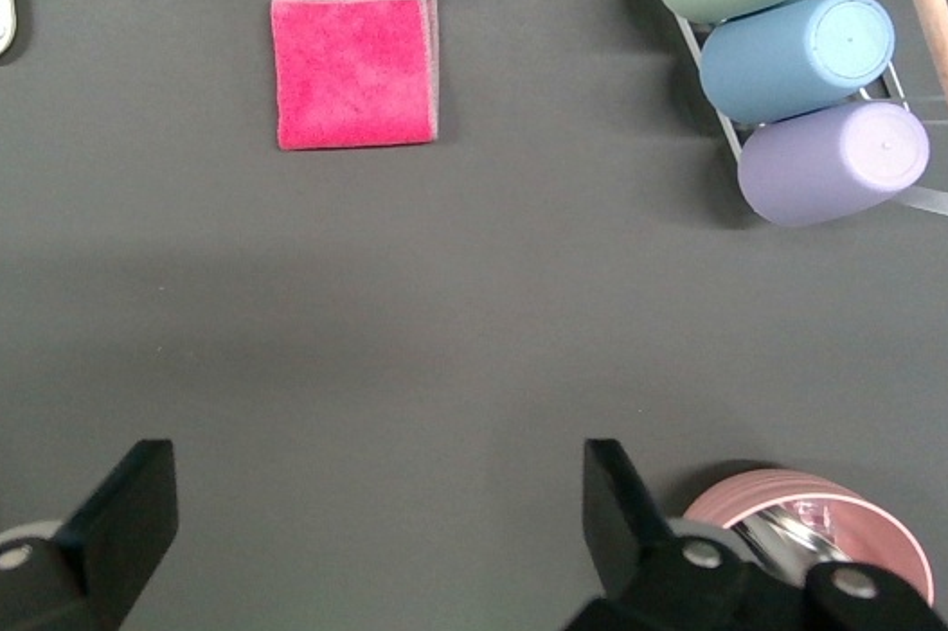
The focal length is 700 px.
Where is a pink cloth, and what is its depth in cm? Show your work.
Location: (357, 54)
Endpoints: (277, 68), (437, 61)
Apparent span = √((437 − 277)² + (68 − 61)²) = 160 px
Physical span ≈ 11.8 cm
Depth = focal length × physical span ÷ apparent span = 700 × 11.8 ÷ 160 = 51.6 cm
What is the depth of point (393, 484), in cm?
60.4
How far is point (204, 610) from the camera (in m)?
0.633
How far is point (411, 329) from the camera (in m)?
0.576
